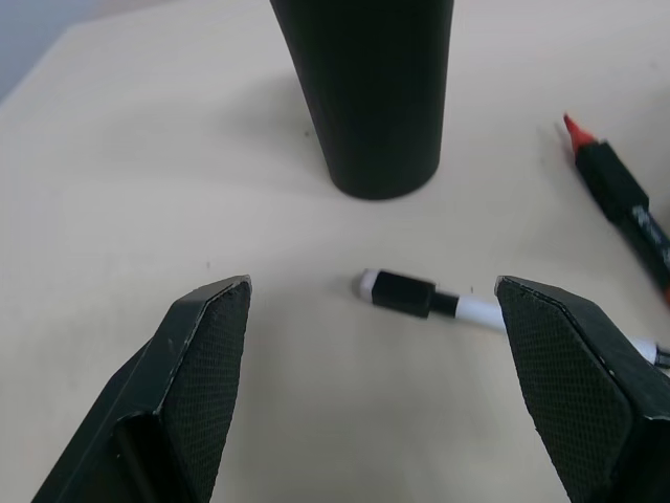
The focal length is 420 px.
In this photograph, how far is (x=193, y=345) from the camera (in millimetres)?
68

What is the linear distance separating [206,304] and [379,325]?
88 mm

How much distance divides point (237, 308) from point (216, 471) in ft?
0.110

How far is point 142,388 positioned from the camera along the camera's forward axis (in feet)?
0.197

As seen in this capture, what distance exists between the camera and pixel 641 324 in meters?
0.141

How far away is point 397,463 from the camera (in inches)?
4.23

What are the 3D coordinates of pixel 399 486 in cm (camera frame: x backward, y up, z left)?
(-10.3, -5.9, -1.6)

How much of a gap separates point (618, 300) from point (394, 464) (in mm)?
104

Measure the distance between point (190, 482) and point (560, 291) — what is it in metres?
0.075

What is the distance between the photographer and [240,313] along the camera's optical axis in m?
0.096

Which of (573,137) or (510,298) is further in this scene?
(573,137)

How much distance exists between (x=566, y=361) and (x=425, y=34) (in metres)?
0.120

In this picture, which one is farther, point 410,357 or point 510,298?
point 410,357

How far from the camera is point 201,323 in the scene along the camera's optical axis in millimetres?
72

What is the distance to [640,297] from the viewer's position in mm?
148

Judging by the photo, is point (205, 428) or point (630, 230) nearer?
point (205, 428)

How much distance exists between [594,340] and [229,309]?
6.8cm

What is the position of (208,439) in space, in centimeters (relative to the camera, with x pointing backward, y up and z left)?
(-7.1, -3.2, 2.2)

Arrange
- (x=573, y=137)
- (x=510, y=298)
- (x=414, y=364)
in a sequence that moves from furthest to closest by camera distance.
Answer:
(x=573, y=137) > (x=414, y=364) > (x=510, y=298)

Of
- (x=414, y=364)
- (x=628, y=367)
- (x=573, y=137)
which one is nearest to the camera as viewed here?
(x=628, y=367)

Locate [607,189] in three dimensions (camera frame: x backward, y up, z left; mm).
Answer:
(-171, 26, -114)

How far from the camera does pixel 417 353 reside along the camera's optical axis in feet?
0.466

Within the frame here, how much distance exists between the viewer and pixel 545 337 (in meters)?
0.079
